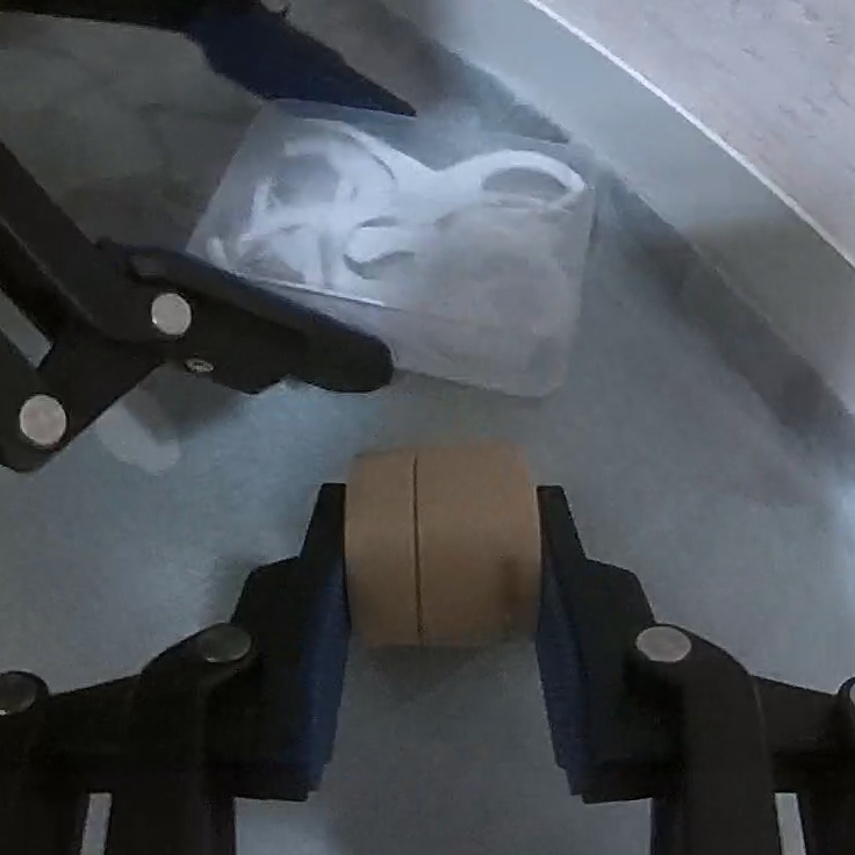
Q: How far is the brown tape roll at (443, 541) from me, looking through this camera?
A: 4.1 inches
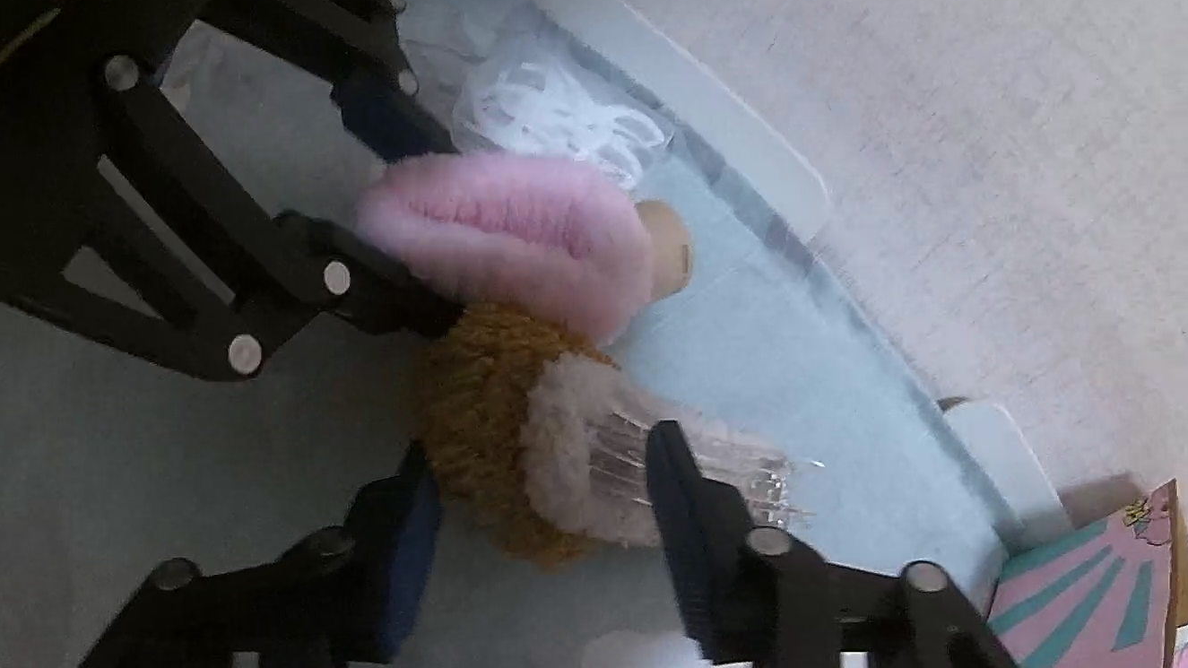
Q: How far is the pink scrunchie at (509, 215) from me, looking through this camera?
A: 4.8 inches
